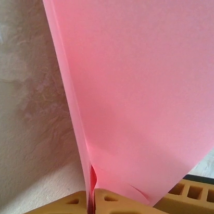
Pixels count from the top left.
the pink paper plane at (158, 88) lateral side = Right
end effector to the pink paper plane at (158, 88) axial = 2.0 cm
